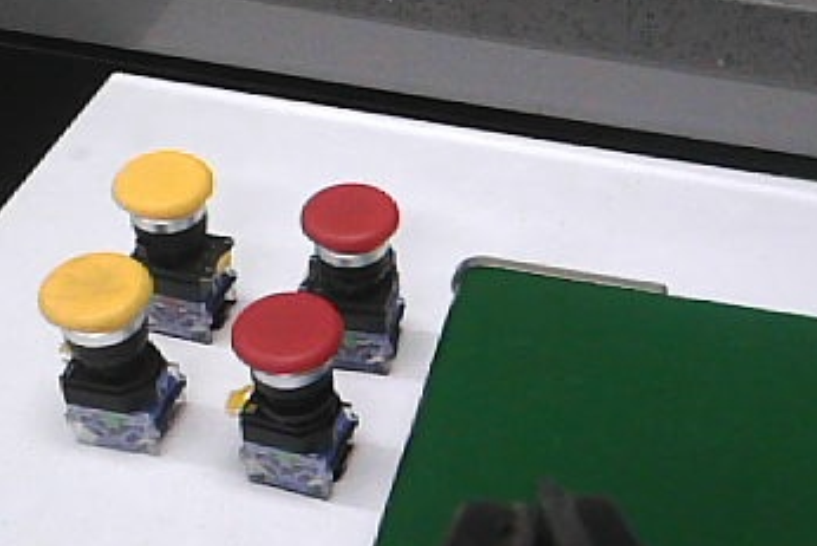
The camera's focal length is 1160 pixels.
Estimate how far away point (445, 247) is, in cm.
55.3
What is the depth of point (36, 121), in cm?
68.8
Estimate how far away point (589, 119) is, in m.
0.615
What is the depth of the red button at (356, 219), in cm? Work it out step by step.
Real span ≈ 3.6 cm
Edges: (303, 219), (397, 219)
Span in the image = 397 − 303 = 94 px
Depth = focal length × real span ÷ span in the image = 1160 × 3.6 ÷ 94 = 44.4 cm
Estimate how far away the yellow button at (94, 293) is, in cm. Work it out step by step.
Real span ≈ 3.7 cm
Edges: (41, 293), (152, 293)
Span in the image = 152 − 41 = 111 px
Depth = focal length × real span ÷ span in the image = 1160 × 3.7 ÷ 111 = 38.7 cm
